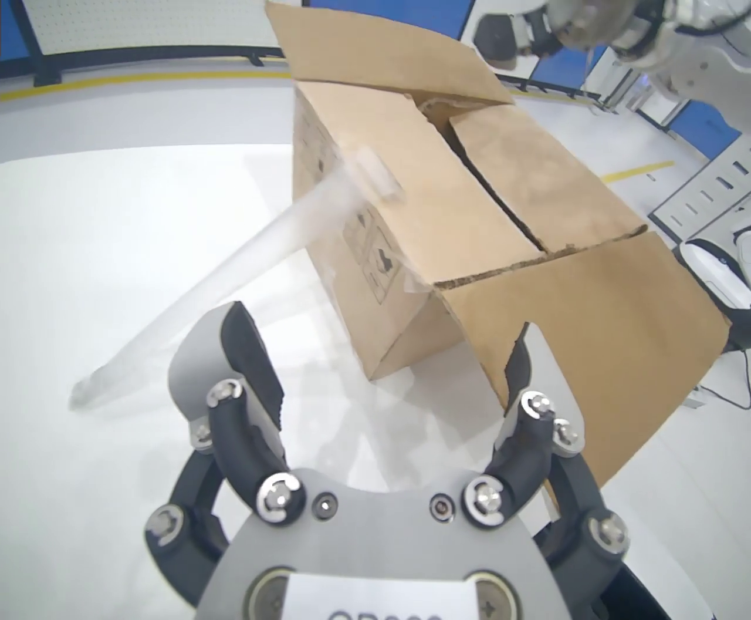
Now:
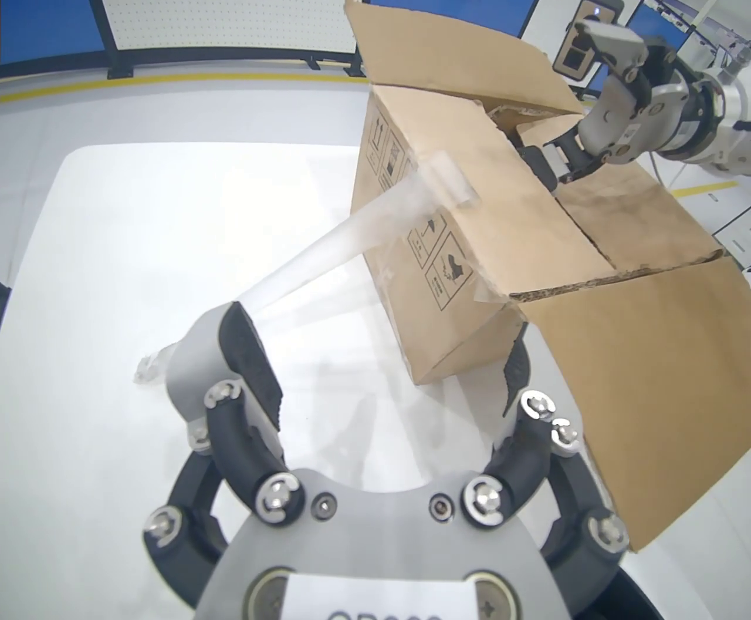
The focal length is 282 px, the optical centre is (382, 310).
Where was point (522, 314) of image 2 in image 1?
[445, 302]
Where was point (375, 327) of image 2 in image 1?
[326, 327]
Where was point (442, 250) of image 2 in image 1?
[373, 245]
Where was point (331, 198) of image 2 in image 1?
[273, 199]
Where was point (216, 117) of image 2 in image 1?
[155, 119]
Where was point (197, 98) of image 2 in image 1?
[132, 101]
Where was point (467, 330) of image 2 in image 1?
[403, 321]
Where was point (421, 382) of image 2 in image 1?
[373, 378]
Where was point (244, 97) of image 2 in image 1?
[184, 98]
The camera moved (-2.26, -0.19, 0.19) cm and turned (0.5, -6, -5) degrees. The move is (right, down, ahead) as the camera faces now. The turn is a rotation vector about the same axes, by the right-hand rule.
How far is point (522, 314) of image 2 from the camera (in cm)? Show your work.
In image 1: (445, 302)
Lens distortion: small
Without the rotation = (445, 302) rotated by (-0.5, 6, 5) degrees = (477, 311)
Parallax in x = 477 − 522 = -45 px
Pixels from centre = 477 − 382 = 95 px
Depth = (focal length × move right − pixels from centre × move ahead) ÷ parallax = (282 × (-2.26) − 95 × 0.19) ÷ (-45) = (-637.32 − 18.05) ÷ (-45) = -655.37 ÷ (-45) = 14.6 cm
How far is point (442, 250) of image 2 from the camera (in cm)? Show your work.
In image 1: (373, 245)
Lens distortion: small
Without the rotation = (373, 245) rotated by (-0.5, 6, 5) degrees = (408, 248)
Parallax in x = 408 − 442 = -34 px
Pixels from centre = 408 − 382 = 26 px
Depth = (focal length × move right − pixels from centre × move ahead) ÷ parallax = (282 × (-2.26) − 26 × 0.19) ÷ (-34) = (-637.32 − 4.94) ÷ (-34) = -642.26 ÷ (-34) = 18.9 cm
